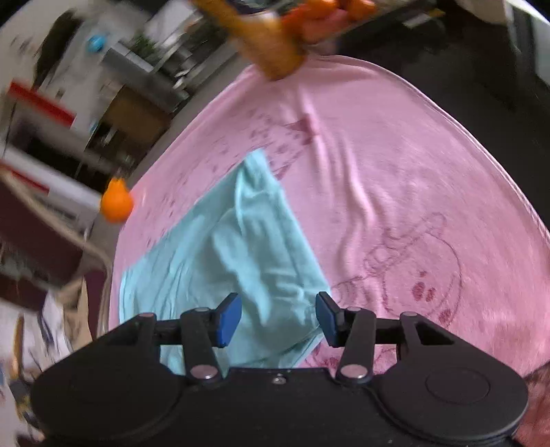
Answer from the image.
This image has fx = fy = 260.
Seen from the camera, pixel (308, 32) lies at a depth of 29.1 centimeters.
Seen from the camera, pixel (257, 322) lies at a depth of 22.4 centimeters.
The estimated depth of pixel (254, 233) from the camera is 25.5 centimeters.
Measured in 3D, the distance from pixel (257, 322) to pixel (308, 32) is 39.8 centimeters.
The Euclidean distance from pixel (254, 233) to pixel (269, 220) measures 2.1 centimeters.
Measured from the camera, pixel (414, 194) is 18.2 centimeters away.
The distance between the lens and pixel (269, 220) is 24.9 centimeters.
